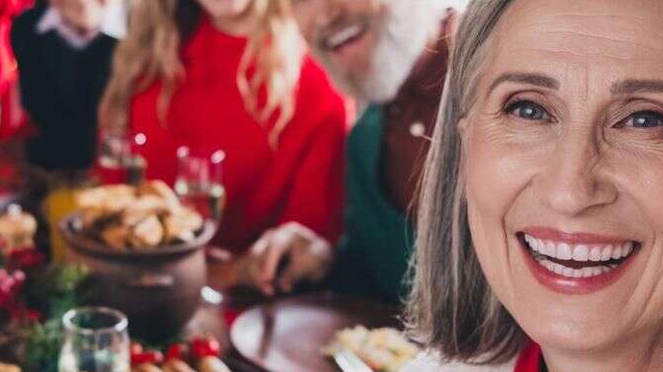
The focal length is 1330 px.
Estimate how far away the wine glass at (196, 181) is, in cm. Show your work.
Edges: (214, 150), (214, 225)
True size ~ 11.7 cm
Apparent size = 225 - 150 = 75 px
Distance = focal length * true size / apparent size = 1330 * 11.7 / 75 = 207.5 cm
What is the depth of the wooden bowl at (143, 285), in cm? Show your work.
Edges: (62, 238), (207, 238)
True size ~ 19.9 cm
Apparent size = 207 - 62 = 145 px
Distance = focal length * true size / apparent size = 1330 * 19.9 / 145 = 182.5 cm
